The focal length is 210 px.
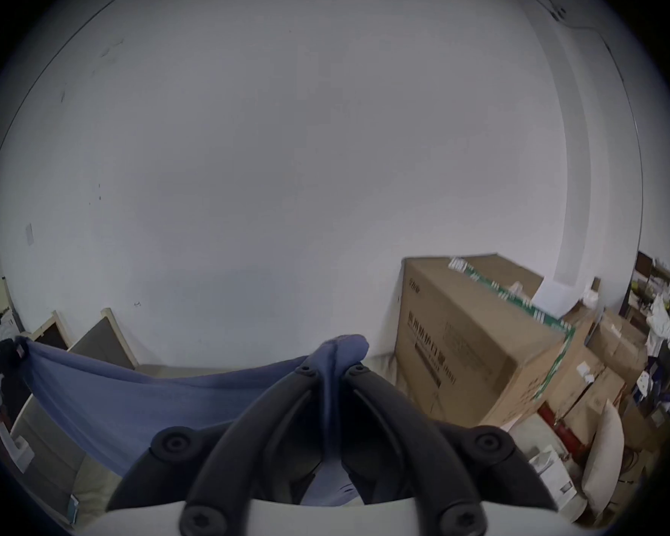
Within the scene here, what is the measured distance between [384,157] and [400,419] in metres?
0.81

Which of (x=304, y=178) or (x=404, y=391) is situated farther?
(x=404, y=391)

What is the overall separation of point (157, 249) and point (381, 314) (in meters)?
1.02

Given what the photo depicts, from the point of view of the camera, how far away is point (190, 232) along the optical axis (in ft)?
2.29

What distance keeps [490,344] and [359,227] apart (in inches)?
22.88

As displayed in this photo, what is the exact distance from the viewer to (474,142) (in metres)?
0.71

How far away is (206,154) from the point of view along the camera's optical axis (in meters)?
0.61

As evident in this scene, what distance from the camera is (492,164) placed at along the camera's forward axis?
0.75m

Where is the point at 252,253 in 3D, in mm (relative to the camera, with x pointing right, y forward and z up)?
(-310, 764, 56)

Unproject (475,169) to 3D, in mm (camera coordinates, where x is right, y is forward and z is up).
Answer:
(622, 755, 437)

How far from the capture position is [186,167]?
610mm

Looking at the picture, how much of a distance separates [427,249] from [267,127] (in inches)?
30.98

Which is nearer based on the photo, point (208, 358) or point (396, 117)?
point (396, 117)

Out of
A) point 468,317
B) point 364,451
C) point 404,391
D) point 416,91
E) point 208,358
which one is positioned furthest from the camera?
point 208,358

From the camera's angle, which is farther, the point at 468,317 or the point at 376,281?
the point at 376,281

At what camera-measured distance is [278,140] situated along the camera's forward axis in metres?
0.64

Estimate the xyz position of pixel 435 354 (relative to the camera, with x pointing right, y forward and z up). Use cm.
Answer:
(33.6, 63.0, -28.9)

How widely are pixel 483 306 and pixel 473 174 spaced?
24.11 inches

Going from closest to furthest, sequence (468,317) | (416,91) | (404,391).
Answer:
1. (468,317)
2. (416,91)
3. (404,391)

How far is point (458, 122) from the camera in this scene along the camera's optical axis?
669 mm

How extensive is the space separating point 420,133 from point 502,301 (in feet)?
2.18

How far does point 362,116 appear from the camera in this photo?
0.64m

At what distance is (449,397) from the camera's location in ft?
1.70
